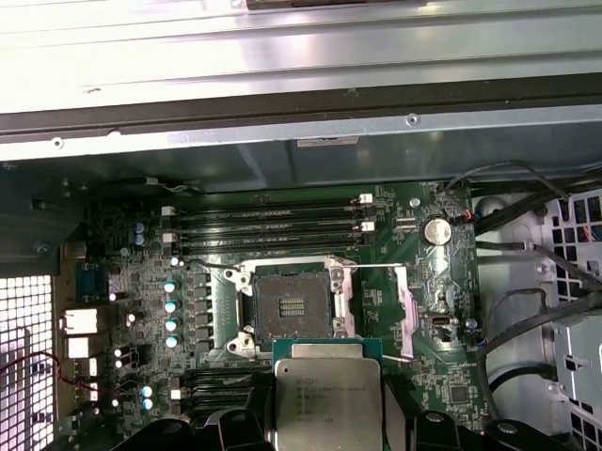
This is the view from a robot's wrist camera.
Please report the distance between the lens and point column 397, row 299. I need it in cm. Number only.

28.4

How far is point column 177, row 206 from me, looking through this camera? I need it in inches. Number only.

11.4

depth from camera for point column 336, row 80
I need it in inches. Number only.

12.3

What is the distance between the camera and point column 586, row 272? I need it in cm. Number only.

25.3

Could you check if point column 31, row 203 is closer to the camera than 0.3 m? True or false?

True.

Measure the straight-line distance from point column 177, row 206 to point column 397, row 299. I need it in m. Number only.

0.185

